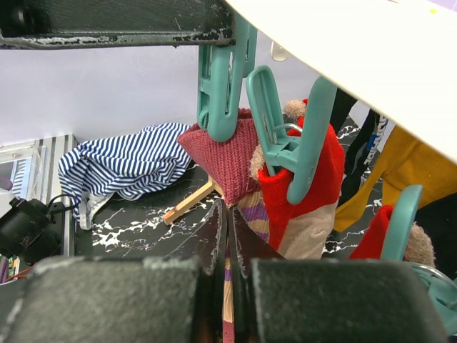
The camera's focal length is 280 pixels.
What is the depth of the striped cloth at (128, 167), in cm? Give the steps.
Real size ~ 13.6 cm
Endpoints: (112, 136), (143, 194)
Size in the image = sqrt((143 - 112)**2 + (194 - 136)**2) = 66 px
Depth = focal length * real size / size in the image = 280 * 13.6 / 66 = 57.7 cm
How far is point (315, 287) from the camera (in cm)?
3.2
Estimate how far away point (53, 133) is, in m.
0.70
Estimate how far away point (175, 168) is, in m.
0.61
